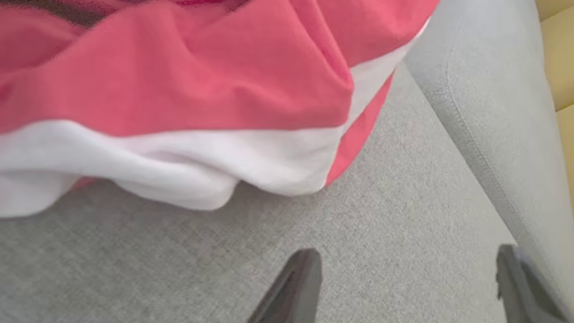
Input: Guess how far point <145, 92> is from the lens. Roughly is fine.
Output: Close to 5 inches.
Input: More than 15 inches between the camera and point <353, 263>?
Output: No
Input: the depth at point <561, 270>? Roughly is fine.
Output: That's 28 inches.
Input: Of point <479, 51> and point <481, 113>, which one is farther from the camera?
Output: Point <479, 51> is further away.
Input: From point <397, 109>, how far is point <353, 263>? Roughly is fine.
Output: Around 6 inches, point to point.
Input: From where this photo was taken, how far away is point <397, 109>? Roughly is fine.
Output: 13 inches or so.
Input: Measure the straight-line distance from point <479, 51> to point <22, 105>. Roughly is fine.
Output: About 31 inches apart.
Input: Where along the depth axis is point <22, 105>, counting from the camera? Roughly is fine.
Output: The camera is 5 inches from point <22, 105>.
